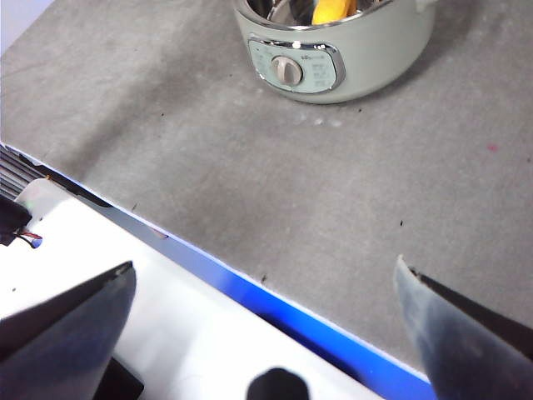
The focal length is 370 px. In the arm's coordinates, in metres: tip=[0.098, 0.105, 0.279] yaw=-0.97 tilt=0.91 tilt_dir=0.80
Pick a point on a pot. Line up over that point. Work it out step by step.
Pot: at (332, 49)
Going straight down, the gripper lands at: (341, 361)
Error right in the picture ~ 0.026 m (as if seen from straight overhead; perspective puts the point's pixel left of the landing spot)
Error up in the picture ~ 0.290 m
Picture right, in the arm's axes = (cos(yaw), sin(yaw)) = (cos(-0.97), sin(-0.97)) = (0.565, -0.825)
Picture up, in the arm's axes = (-sin(yaw), cos(yaw)) = (0.825, 0.565)
Move = error right * picture right + error up * picture up = 0.026 * (0.565, -0.825) + 0.290 * (0.825, 0.565) = (0.254, 0.142) m
Goal = tip + move = (0.098, 0.105) + (0.254, 0.142) = (0.352, 0.247) m
Length of the move = sqrt(0.254**2 + 0.142**2) = 0.291 m
Lined up before the move (within 0.02 m)? 0.291 >= 0.02, so no
